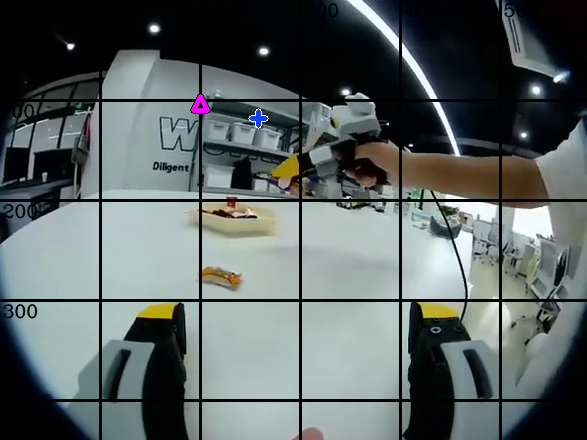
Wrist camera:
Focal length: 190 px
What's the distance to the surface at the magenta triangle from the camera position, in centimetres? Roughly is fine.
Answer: 215
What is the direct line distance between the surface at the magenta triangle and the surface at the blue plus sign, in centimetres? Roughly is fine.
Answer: 93
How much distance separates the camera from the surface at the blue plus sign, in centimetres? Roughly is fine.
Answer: 259
